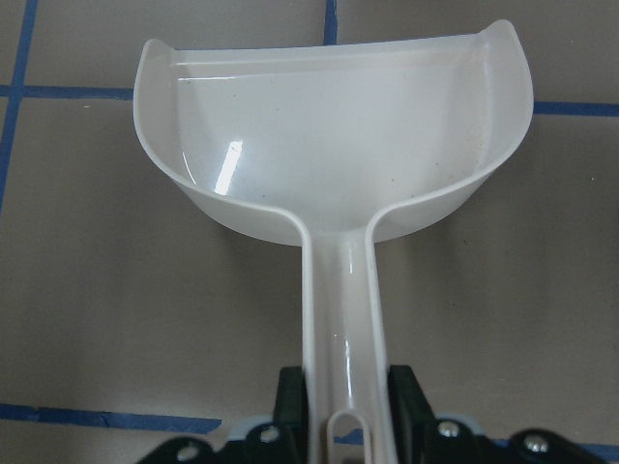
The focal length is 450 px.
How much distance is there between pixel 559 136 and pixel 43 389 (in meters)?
0.403

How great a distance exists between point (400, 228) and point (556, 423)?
195mm

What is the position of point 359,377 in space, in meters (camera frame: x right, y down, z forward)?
(0.017, 0.051, 0.158)

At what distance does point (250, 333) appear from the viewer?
30.6 cm

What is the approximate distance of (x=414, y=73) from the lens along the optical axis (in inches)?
11.06

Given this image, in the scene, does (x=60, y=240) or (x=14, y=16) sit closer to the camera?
(x=60, y=240)

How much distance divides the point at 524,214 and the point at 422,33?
0.156m

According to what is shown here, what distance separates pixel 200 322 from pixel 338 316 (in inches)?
6.43

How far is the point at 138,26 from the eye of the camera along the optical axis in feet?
1.139

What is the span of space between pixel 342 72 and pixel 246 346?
0.192 m

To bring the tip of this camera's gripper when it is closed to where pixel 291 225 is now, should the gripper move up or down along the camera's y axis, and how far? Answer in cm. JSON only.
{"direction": "up", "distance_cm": 6.0}

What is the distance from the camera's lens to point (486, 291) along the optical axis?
0.308 metres

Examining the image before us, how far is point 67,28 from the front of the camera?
34.9 centimetres

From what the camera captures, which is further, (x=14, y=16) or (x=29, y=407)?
(x=14, y=16)

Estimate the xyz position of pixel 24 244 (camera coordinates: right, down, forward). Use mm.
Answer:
(-205, 9, 320)

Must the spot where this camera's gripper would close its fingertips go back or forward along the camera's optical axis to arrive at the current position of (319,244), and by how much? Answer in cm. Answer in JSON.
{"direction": "forward", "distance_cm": 2.5}

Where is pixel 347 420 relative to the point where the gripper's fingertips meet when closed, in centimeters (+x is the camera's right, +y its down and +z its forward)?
(0.1, 1.0, 0.2)

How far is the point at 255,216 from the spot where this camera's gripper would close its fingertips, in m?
0.082

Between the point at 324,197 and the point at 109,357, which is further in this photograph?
the point at 109,357

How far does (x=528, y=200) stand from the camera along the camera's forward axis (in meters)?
0.319

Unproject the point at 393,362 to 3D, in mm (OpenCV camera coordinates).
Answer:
(55, 87, 301)

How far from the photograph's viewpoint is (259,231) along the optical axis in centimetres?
21.4

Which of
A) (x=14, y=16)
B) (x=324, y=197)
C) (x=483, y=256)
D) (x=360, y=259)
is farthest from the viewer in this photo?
(x=14, y=16)

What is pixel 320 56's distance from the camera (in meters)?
0.288

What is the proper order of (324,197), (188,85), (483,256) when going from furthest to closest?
(483,256)
(188,85)
(324,197)

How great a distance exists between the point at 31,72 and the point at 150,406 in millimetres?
265

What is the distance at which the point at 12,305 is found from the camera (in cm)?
31.3
